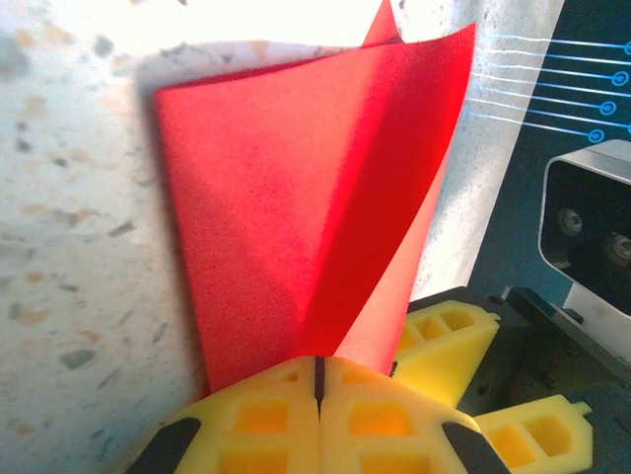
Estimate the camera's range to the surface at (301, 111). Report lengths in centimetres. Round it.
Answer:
From the lens, the surface at (301, 111) is about 7 centimetres away.
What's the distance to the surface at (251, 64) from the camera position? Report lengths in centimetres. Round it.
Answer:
The depth of the surface at (251, 64) is 6 centimetres.
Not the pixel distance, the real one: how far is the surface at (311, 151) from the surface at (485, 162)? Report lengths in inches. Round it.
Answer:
The surface at (485, 162) lies at a distance from the surface at (311, 151) of about 11 inches.
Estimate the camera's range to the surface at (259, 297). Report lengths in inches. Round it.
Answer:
Measured from the camera, the surface at (259, 297) is 3 inches away.
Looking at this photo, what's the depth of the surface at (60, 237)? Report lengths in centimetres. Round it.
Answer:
The surface at (60, 237) has a depth from the camera of 4 centimetres.
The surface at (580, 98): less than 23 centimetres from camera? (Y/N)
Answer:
N
